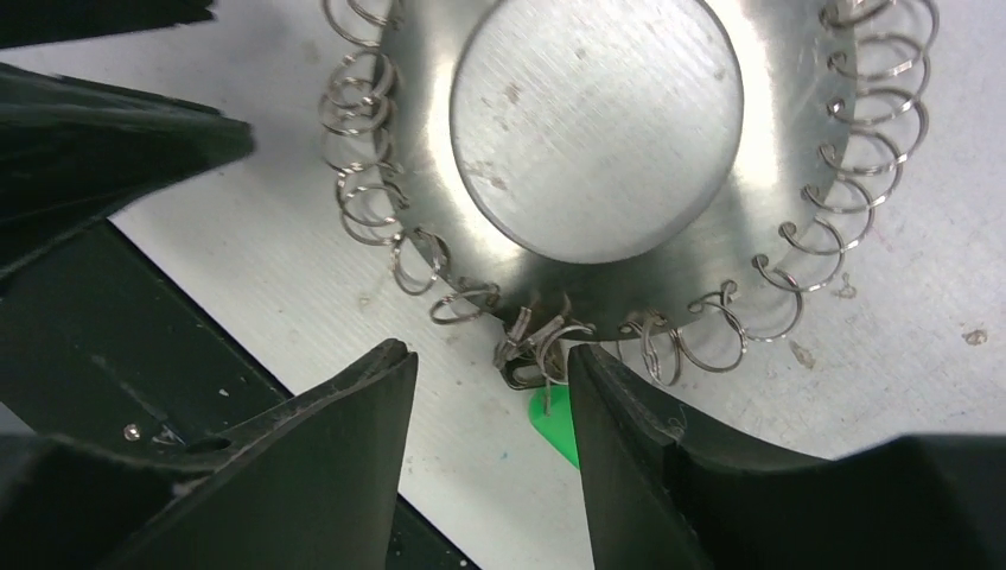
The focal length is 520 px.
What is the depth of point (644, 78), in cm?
14.8
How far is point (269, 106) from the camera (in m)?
0.180
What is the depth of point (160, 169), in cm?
11.6
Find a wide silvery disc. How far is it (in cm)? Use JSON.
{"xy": [612, 125], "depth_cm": 15.4}
